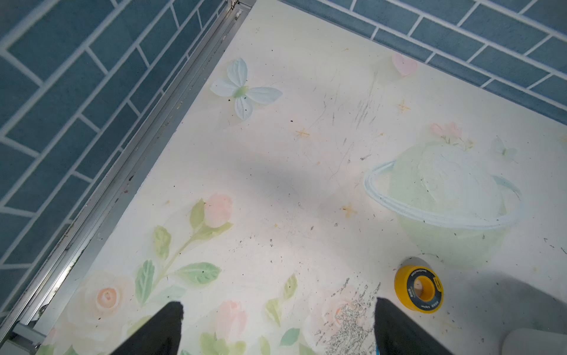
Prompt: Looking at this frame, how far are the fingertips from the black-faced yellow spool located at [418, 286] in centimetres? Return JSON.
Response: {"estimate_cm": 27.2}

